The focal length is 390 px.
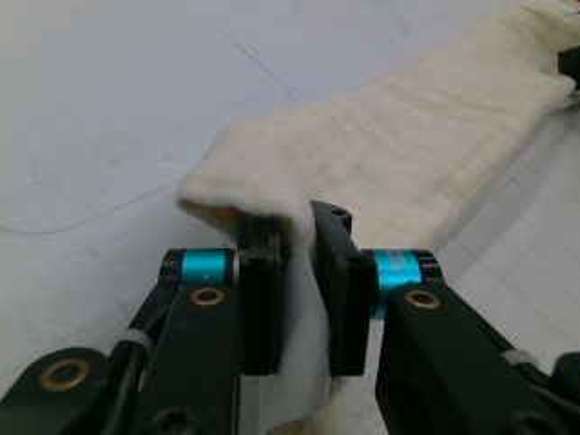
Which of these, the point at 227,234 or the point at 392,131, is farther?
the point at 392,131

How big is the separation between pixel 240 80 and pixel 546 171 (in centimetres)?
16.0

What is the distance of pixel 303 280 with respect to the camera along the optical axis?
9.2 cm

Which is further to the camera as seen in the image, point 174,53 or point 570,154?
point 570,154

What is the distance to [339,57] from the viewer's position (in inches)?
9.00

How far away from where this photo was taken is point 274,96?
7.57 inches

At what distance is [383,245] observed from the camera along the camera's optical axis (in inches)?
5.45

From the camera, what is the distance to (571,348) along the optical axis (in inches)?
5.79

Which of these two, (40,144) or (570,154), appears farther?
(570,154)

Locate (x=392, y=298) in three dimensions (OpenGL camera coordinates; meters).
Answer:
(0.018, -0.015, -0.073)

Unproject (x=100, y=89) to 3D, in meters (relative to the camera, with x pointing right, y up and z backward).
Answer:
(-0.084, 0.057, -0.166)

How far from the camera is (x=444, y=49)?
236 millimetres

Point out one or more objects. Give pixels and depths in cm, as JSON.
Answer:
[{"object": "cloth", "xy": [412, 136], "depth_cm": 18.8}]

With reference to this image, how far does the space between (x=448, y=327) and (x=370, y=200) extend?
3.76 inches

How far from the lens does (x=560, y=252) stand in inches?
6.90

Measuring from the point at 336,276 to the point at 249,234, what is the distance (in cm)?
2.2

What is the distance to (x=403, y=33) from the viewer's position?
0.266 meters
